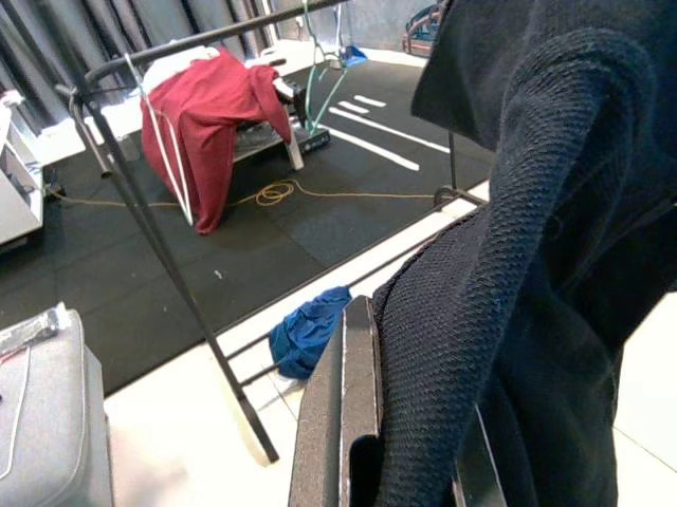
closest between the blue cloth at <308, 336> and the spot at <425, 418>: the spot at <425, 418>
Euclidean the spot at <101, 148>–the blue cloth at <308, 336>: 65.1 cm
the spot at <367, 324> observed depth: 8.3 cm
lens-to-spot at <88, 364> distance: 101.3 cm
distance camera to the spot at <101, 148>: 67.4 cm
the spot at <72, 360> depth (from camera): 92.0 cm
